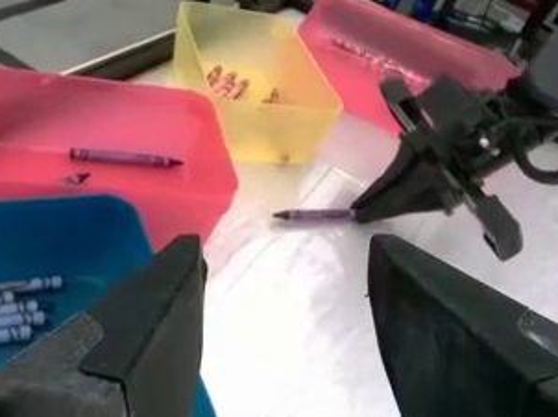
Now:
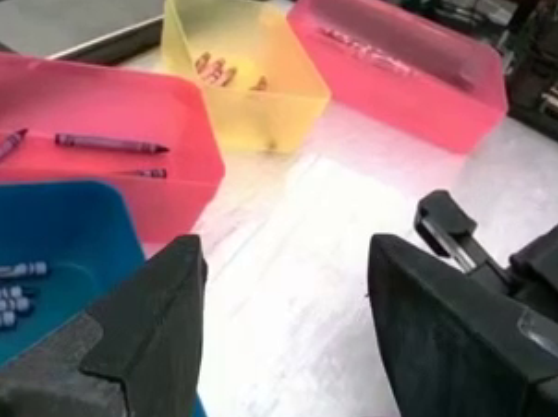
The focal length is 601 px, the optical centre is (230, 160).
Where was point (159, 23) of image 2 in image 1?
[171, 36]
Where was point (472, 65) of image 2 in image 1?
[484, 74]
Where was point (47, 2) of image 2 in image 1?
[60, 17]
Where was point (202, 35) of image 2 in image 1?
[214, 49]
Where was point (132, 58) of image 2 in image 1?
[144, 72]
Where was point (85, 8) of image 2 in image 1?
[98, 22]
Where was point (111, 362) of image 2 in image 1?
on the gripper
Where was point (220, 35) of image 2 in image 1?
[232, 48]
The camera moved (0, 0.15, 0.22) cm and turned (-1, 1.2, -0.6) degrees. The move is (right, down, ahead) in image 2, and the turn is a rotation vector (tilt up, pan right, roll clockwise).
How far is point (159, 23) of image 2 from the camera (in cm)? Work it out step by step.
Match in image 1: (171, 36)
Lens distortion: small
Corrected for the turn = (171, 36) rotated by (1, -1.2, 0.6) degrees = (159, 24)
Shift in y = 24 - 23 = 1 px, too small to triangulate
Depth ≈ 61.7 cm
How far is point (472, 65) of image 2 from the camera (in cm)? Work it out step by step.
Match in image 1: (484, 74)
Lens distortion: small
Corrected for the turn = (484, 74) rotated by (1, -1.2, 0.6) degrees = (471, 67)
Shift in y = 67 - 65 = 2 px, too small to triangulate
Depth ≈ 72.1 cm
